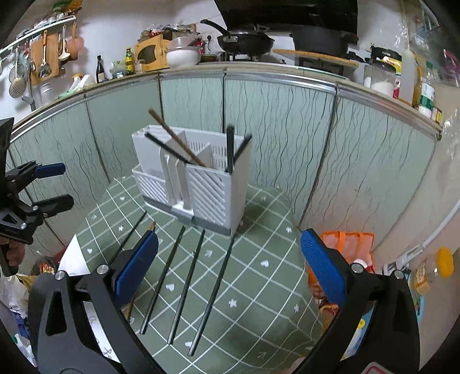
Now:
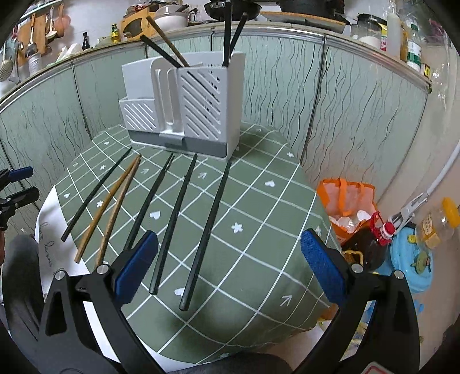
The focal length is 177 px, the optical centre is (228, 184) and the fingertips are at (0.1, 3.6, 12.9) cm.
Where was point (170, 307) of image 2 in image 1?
[181, 353]
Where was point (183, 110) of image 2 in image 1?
[192, 196]
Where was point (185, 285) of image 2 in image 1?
[192, 340]
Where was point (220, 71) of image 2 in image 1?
[224, 177]
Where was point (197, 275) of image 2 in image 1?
[201, 334]
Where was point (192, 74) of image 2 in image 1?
[199, 173]
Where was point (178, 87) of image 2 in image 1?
[186, 178]
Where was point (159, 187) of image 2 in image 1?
[173, 261]
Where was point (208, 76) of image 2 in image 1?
[213, 178]
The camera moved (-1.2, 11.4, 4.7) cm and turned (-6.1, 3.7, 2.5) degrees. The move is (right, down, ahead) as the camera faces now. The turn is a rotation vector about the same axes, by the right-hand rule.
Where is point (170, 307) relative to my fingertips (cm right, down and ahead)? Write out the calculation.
Match in image 1: (181, 353)
Lens distortion: too large to triangulate
Depth ≈ 14.0 cm
Right of the camera ≈ -5.9 cm
Down from the camera ≈ 12.5 cm
From the fingertips = (right, down, depth) - fingertips = (-5.9, 12.5, 14.0) - (0.1, 3.6, 12.9) = (-6.0, 8.9, 1.1) cm
Between the fingers? no
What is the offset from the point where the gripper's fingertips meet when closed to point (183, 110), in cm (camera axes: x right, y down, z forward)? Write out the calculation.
Match in image 1: (192, 196)
Lens distortion: too large to triangulate
Depth ≈ 26.5 cm
Right of the camera ≈ -7.3 cm
Down from the camera ≈ -12.0 cm
From the fingertips = (right, down, depth) - fingertips = (-7.3, -12.0, 26.5) - (0.1, 3.6, 12.9) = (-7.4, -15.6, 13.6) cm
Between the fingers? no
